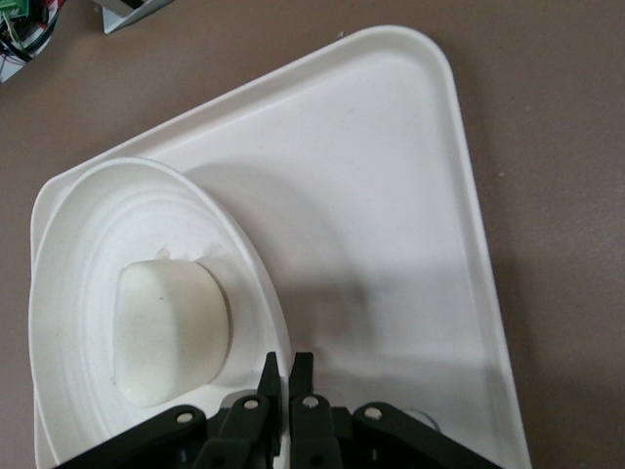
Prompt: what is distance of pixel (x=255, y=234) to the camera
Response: 7.5 inches

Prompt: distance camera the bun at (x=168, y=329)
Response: 6.6 inches

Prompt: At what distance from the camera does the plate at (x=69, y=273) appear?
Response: 8.8 inches

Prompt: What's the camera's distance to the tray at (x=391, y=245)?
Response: 6.2 inches

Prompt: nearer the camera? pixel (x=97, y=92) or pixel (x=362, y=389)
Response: pixel (x=362, y=389)

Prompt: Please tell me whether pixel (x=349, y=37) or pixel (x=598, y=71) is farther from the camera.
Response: pixel (x=349, y=37)

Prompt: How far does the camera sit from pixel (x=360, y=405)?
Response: 6.3 inches

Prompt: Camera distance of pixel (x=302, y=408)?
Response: 4.5 inches

